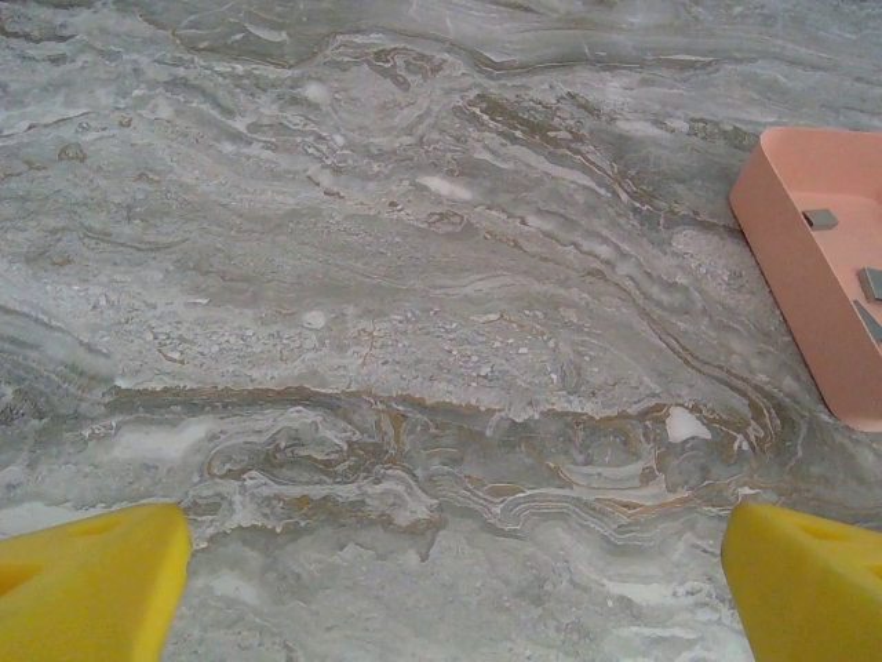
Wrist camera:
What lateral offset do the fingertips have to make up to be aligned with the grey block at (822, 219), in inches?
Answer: right: 9.0 in
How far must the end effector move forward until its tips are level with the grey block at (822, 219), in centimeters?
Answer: 26.6 cm
